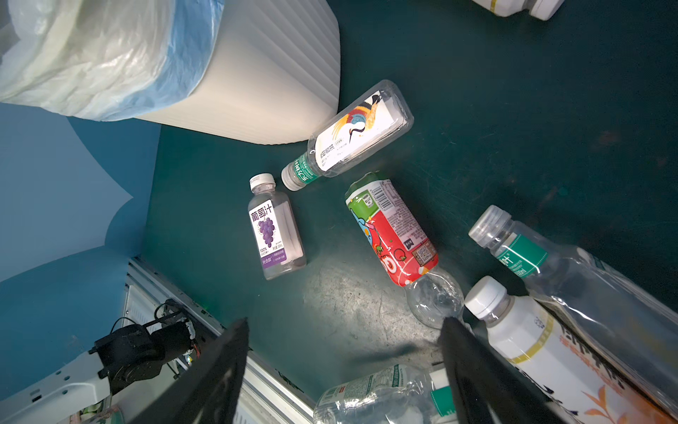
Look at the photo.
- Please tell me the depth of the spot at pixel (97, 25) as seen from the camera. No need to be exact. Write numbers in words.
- Thirteen centimetres.
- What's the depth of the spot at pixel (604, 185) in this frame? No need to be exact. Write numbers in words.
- Twenty-three centimetres.
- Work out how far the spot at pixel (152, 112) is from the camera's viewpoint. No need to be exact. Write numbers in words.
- Twenty-one centimetres.
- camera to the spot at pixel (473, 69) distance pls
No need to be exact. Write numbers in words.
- Twenty-eight centimetres.
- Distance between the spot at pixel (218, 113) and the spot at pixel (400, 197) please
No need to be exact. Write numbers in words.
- Twenty-two centimetres.
